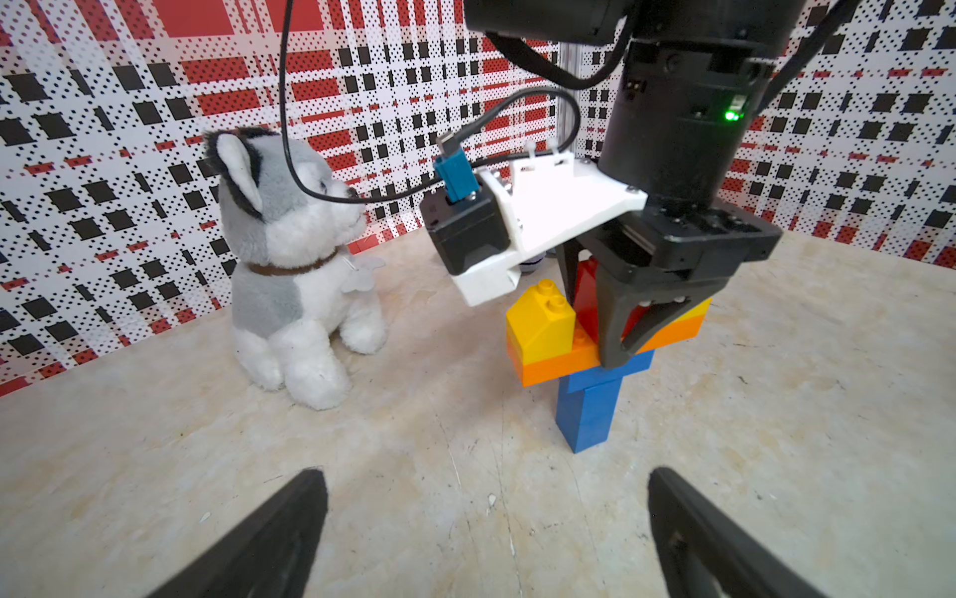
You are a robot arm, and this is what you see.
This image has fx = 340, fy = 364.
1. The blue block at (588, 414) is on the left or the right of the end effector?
In the photo, the blue block at (588, 414) is found to the right of the gripper.
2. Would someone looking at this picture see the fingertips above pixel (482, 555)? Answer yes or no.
Yes.
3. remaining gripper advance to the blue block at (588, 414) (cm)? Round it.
In the gripper's forward direction, the gap from the tips to the blue block at (588, 414) measures 12 centimeters.
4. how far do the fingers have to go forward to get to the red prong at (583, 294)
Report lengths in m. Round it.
The axial distance from the jaws to the red prong at (583, 294) is 0.13 meters.
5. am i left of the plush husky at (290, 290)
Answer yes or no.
No
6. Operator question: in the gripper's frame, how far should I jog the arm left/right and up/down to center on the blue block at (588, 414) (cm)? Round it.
The sideways and vertical offset from the gripper's axis to the blue block at (588, 414) is 8 centimeters to the right and 10 centimeters down.
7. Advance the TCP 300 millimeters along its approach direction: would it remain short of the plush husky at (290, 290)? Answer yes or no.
No
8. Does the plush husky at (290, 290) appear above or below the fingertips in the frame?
The plush husky at (290, 290) appears above the fingertips in the frame.
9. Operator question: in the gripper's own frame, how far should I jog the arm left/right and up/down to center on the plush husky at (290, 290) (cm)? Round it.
The in-plane displacement from the gripper axis to the plush husky at (290, 290) amounts to 17 centimeters to the left and 5 centimeters down.
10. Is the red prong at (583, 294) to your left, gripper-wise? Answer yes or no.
No
